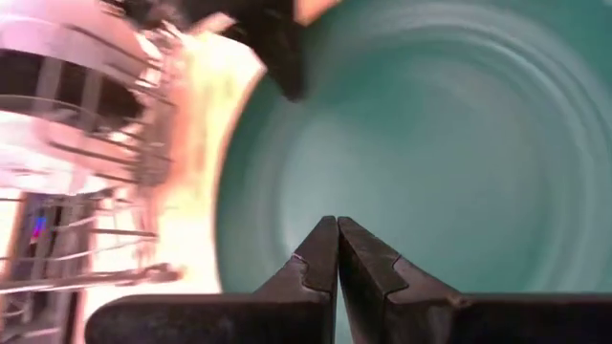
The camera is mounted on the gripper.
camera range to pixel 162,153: 392 millimetres
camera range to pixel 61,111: 310 millimetres
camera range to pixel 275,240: 242 millimetres
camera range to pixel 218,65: 355 millimetres
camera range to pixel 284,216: 241 millimetres
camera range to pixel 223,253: 277 millimetres
